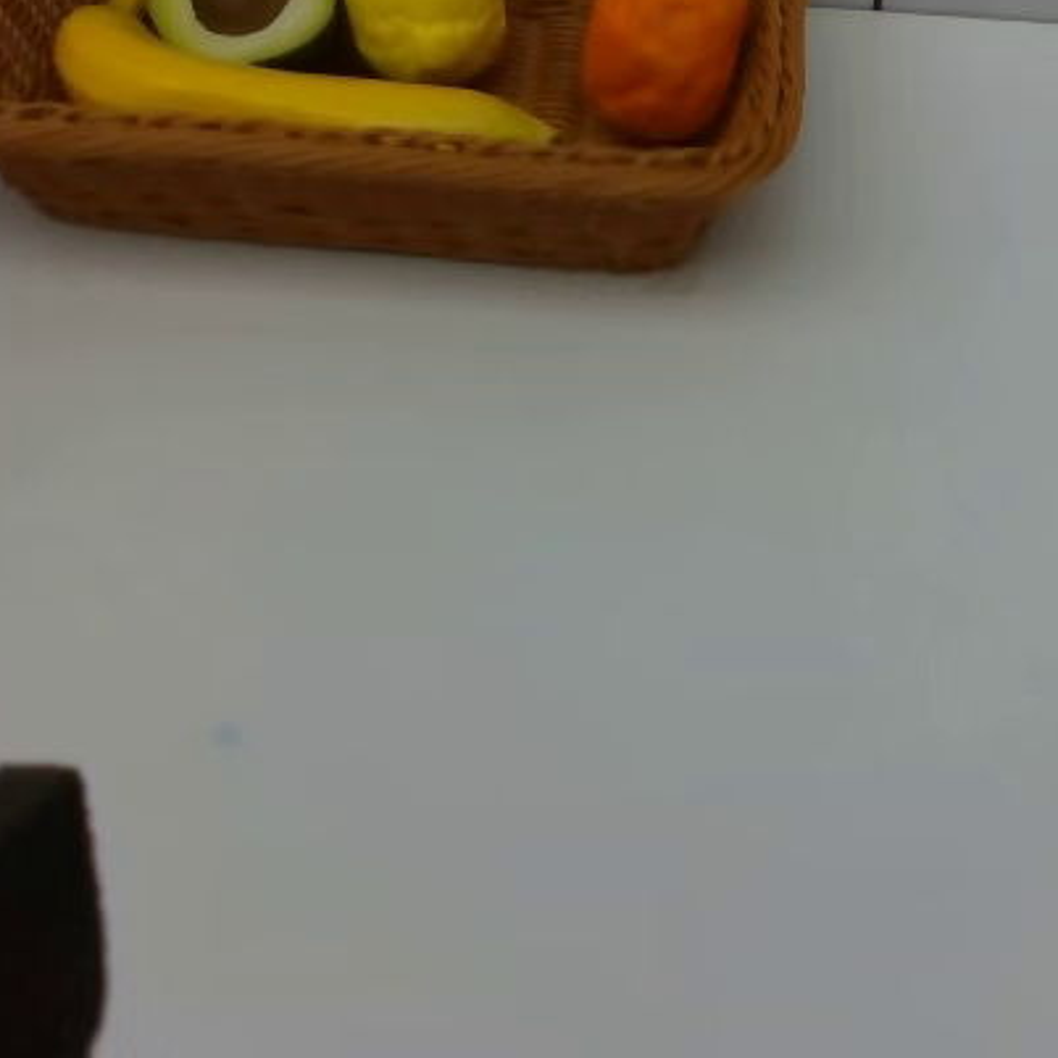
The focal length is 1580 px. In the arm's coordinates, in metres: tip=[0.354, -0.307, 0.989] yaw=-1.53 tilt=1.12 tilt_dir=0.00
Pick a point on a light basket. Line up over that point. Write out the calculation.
Light basket: pixel (343, 201)
Going straight down, the gripper lands: below the picture
Error right in the picture ≈ -0.097 m
Error up in the picture ≈ 0.350 m
Picture right, in the arm's axes = (cos(yaw), sin(yaw)) = (cos(-1.53), sin(-1.53)) = (0.041, -0.999)
Picture up, in the arm's axes = (-sin(yaw), cos(yaw)) = (0.999, 0.041)
Move = error right × picture right + error up × picture up = -0.097 × (0.041, -0.999) + 0.350 × (0.999, 0.041) = (0.346, 0.111) m
Goal = tip + move = (0.354, -0.307) + (0.346, 0.111) = (0.700, -0.196) m
Length of the move = √(0.346² + 0.111²) = 0.363 m
Lined up before the move (within 0.02 m)? 0.363 ≥ 0.02, so no
